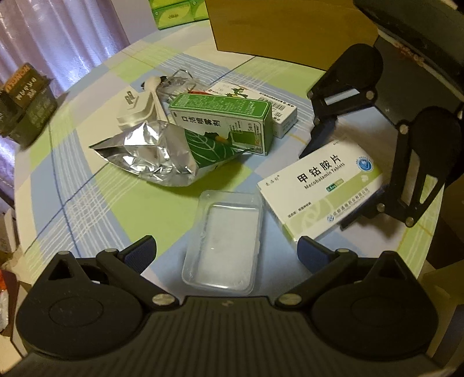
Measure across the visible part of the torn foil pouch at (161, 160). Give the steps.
Actual size: about 6.6 cm
Endpoints: (153, 182), (175, 124)
Size in the image = sqrt((175 - 153)^2 + (182 - 124)^2) = 62 px
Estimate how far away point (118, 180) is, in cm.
26.3
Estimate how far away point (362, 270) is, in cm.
7.6
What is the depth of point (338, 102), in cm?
16.9
